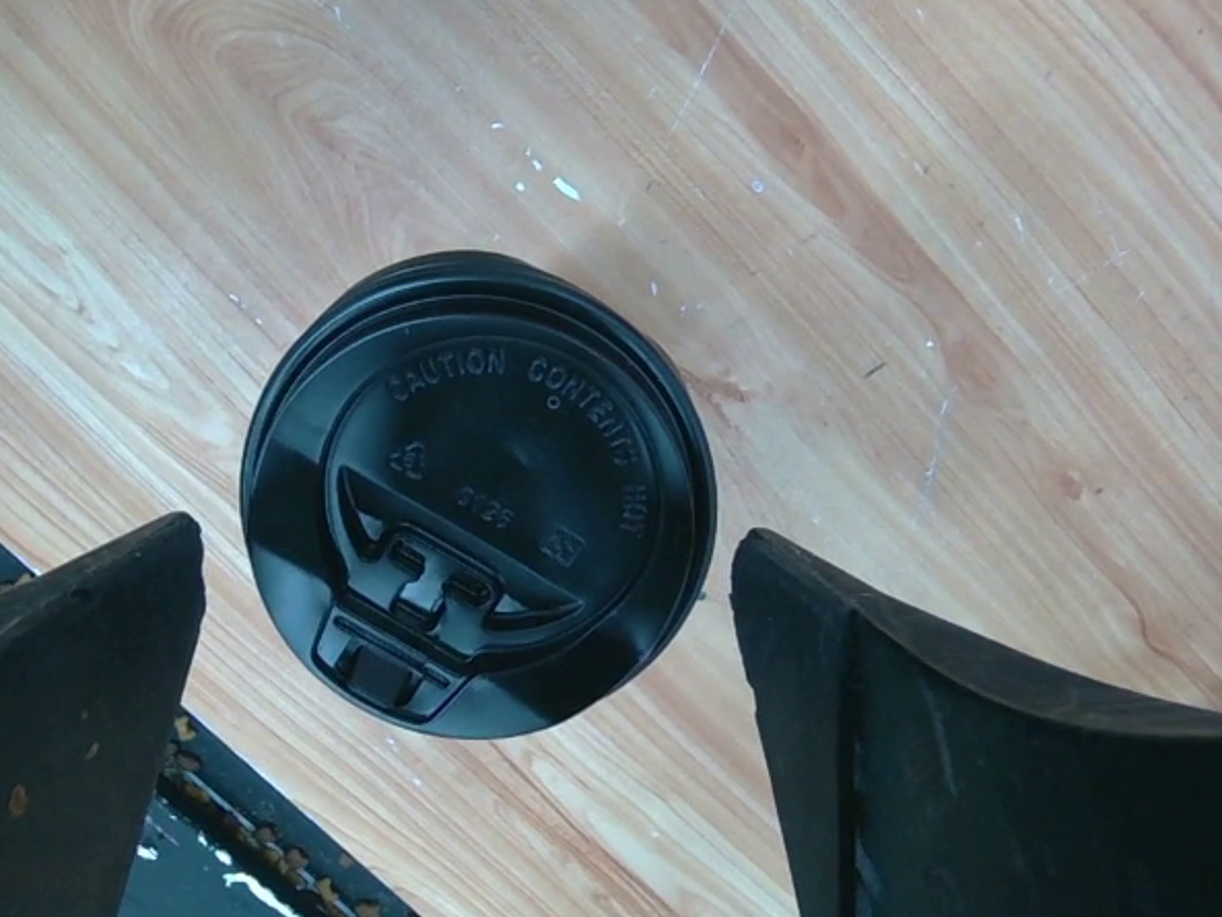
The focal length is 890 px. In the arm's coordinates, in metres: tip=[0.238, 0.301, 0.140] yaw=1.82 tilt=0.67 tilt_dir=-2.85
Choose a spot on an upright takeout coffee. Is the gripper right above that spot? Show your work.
Upright takeout coffee: pixel (477, 495)
Spot straight below the gripper: (468, 524)
Error right in the picture ≈ 0.001 m
Error up in the picture ≈ 0.005 m
Picture right, in the arm's axes = (cos(yaw), sin(yaw)) = (cos(1.82), sin(1.82)) = (-0.247, 0.969)
Picture up, in the arm's axes = (-sin(yaw), cos(yaw)) = (-0.969, -0.247)
Move = error right × picture right + error up × picture up = 0.001 × (-0.247, 0.969) + 0.005 × (-0.969, -0.247) = (-0.005, 0.000) m
Target = tip + move = (0.238, 0.301) + (-0.005, 0.000) = (0.233, 0.301) m
Distance to move = √((-0.005)² + 0.000²) = 0.005 m
Lined up (within 0.02 m)? 0.005 < 0.02, so yes
